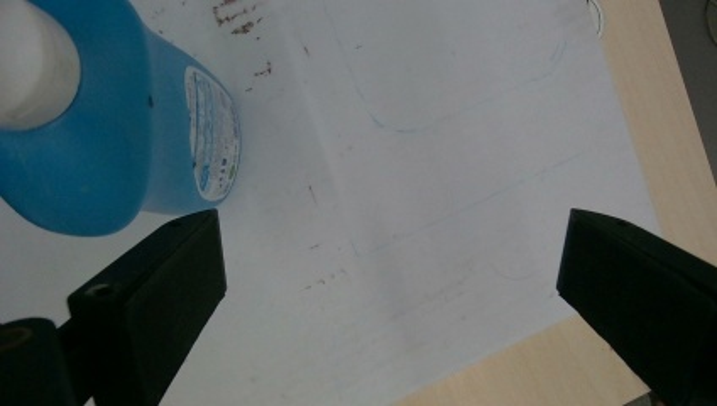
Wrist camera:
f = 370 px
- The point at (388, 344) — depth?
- 29.2 centimeters
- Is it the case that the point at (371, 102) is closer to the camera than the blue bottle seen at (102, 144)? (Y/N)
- N
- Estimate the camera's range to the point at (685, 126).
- 32.3 centimeters
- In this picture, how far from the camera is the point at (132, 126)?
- 12.0 centimeters
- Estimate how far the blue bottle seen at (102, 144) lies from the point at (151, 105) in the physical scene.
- 2.0 centimeters
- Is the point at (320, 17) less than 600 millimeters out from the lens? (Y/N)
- Y
